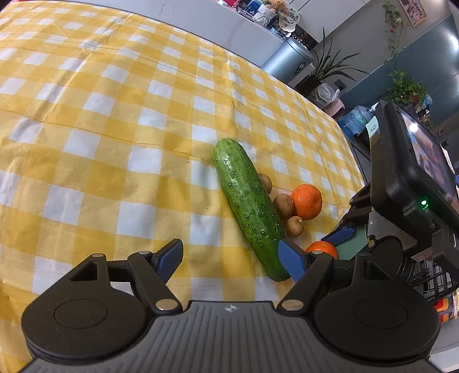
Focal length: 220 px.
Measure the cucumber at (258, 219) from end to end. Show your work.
Real size ≈ 15.5 cm
Edges: (219, 140), (287, 278)
Size in the image = √((287 - 219)² + (278 - 140)²) = 154 px
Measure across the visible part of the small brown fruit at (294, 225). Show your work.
Real size ≈ 2.5 cm
Edges: (294, 216), (294, 237)
Size in the image = 237 - 216 = 21 px
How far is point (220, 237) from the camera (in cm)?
19.4
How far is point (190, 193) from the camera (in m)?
0.20
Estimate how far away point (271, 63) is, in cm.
137.0
